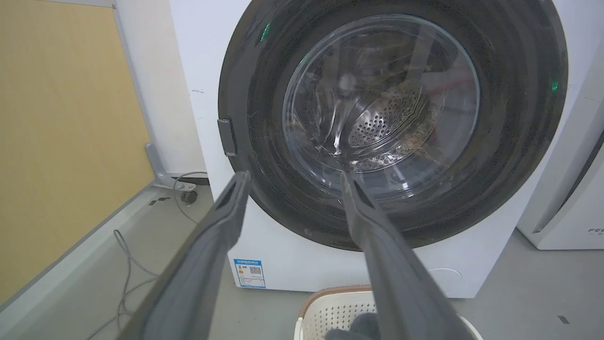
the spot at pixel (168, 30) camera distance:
0.817 m.
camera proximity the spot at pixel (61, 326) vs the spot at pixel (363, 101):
The spot at pixel (363, 101).
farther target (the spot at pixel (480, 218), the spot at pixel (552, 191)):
The spot at pixel (552, 191).
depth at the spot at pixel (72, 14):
0.654 m.
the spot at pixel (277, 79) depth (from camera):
0.345 m.
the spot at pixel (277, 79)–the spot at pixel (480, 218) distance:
0.406 m.
